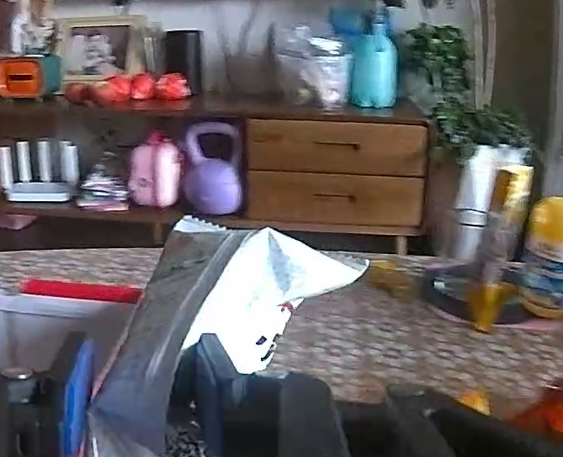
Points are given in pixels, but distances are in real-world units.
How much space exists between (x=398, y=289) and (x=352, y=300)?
5.6 cm

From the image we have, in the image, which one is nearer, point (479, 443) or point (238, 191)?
point (479, 443)

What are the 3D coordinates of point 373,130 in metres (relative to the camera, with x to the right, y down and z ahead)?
(0.253, -0.262, 1.681)

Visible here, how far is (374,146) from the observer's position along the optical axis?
5.565ft

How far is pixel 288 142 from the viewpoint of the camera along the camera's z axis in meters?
1.711

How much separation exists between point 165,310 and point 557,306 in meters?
0.528

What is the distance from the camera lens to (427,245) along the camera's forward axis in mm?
1818

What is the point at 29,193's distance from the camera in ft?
6.301

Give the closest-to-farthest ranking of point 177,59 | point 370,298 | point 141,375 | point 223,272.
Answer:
point 141,375
point 223,272
point 370,298
point 177,59

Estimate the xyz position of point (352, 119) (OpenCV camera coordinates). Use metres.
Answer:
(0.197, -0.292, 1.684)

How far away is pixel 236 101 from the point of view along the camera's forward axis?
72.65 inches

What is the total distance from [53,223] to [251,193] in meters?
0.770

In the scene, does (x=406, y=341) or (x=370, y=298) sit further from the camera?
(x=370, y=298)

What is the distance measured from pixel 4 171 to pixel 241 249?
6.522ft

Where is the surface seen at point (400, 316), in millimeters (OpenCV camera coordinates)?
(116, 84, 594)

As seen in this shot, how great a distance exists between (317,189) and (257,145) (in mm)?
208

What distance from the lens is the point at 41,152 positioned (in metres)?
1.954

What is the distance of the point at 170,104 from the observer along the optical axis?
1.817 m

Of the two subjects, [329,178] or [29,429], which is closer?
[29,429]

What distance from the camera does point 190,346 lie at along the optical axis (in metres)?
0.132

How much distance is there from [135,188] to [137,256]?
1.151 metres

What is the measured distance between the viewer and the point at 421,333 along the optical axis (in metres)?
0.562

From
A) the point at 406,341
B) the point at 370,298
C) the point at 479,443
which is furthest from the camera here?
the point at 370,298
